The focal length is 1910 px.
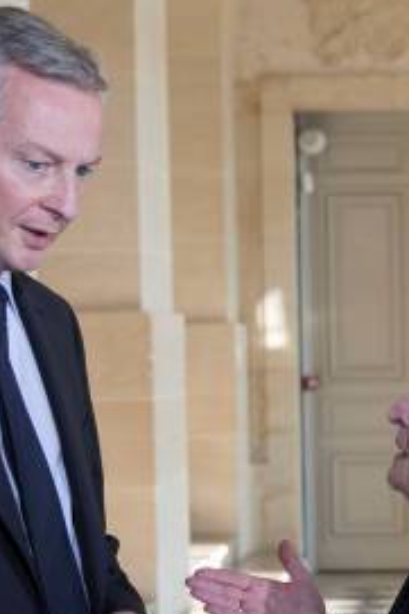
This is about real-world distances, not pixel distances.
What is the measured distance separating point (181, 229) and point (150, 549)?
4.27 m

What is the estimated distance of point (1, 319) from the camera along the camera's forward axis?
2.36 m

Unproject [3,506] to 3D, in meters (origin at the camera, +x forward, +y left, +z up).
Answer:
(2.23, 0.24, -0.23)

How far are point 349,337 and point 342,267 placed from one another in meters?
0.50

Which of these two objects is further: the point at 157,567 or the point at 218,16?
the point at 218,16

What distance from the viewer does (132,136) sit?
9072mm

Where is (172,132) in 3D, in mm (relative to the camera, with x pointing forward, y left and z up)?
(12885, 211, 1164)

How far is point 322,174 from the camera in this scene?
1378 cm

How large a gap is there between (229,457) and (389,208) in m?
2.32

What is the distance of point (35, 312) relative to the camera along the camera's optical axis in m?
2.56

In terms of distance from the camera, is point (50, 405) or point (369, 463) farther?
point (369, 463)

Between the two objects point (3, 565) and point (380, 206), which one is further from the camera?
point (380, 206)

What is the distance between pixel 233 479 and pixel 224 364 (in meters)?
0.77

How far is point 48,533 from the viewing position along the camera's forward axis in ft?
7.70

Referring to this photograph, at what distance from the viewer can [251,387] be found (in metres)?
13.6

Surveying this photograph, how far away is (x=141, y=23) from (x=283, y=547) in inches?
278

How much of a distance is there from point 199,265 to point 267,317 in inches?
39.1

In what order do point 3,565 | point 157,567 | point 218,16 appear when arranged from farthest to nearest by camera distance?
point 218,16 → point 157,567 → point 3,565

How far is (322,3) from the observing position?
44.3ft

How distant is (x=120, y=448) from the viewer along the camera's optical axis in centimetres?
890

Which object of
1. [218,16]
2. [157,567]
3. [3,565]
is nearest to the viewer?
[3,565]

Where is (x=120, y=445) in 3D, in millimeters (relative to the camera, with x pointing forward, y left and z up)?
(8898, 390, -647)

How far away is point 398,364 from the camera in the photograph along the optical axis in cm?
1377
